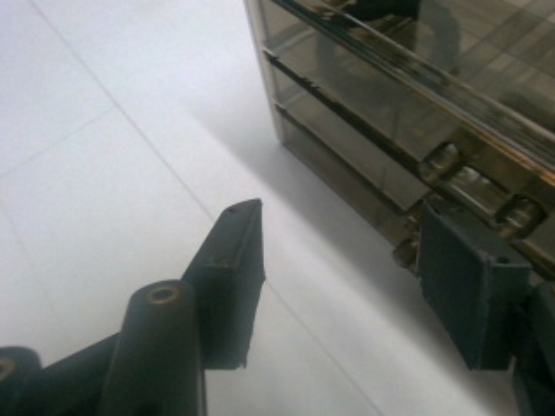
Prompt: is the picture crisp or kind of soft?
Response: kind of soft and grainy

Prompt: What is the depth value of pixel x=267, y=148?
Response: Approximately 23.0 cm.

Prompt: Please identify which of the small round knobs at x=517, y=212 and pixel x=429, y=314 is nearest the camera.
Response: The small round knobs at x=517, y=212.

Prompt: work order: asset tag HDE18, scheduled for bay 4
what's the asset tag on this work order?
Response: the asset tag is HDE18.

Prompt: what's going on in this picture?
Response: a dark two-fingered gripper is open over a pale surface with faint lines, next to a see-through, brownish set of drawers with small knobs.

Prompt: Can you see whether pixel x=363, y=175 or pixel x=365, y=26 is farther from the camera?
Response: Pixel x=363, y=175.

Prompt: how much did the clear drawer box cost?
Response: can't tell from the photo

